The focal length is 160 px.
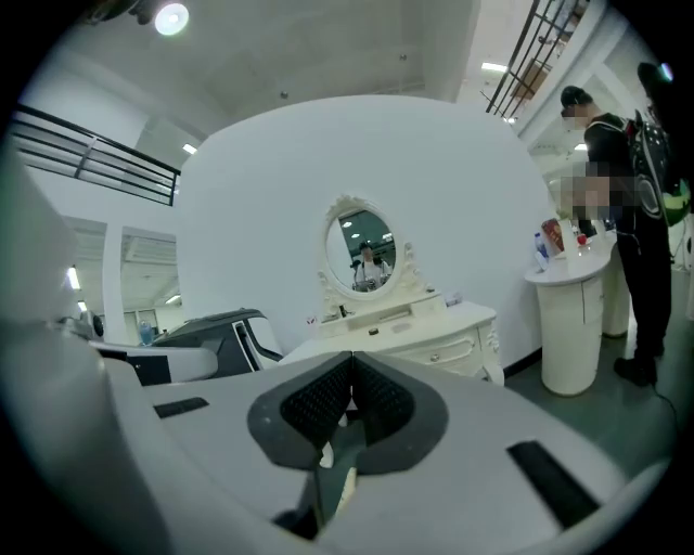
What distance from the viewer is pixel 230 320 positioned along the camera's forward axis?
0.723m

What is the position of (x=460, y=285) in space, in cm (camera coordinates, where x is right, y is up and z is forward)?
(70.0, -7.0, 91.6)

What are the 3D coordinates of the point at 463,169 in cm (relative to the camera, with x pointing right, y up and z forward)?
(83.1, 76.3, 92.7)

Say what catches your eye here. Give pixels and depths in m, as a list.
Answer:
- dressing table [434, 322]: 0.675 m

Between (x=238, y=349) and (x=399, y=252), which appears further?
(x=399, y=252)

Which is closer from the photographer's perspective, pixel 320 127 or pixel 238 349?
pixel 238 349

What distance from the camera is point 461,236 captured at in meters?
0.925

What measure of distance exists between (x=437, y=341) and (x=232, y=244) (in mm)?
1504

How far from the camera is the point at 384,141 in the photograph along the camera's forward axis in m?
1.031

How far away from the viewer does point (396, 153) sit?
101.4 cm

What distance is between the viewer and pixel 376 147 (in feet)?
3.408

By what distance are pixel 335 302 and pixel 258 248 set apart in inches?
27.65

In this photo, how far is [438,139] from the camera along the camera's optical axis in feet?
3.158

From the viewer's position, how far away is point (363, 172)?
1.046 m

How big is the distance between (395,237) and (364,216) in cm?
26.0

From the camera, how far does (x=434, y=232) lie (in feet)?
3.146

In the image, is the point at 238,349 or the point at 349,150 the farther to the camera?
the point at 349,150

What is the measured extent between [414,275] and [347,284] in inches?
17.24
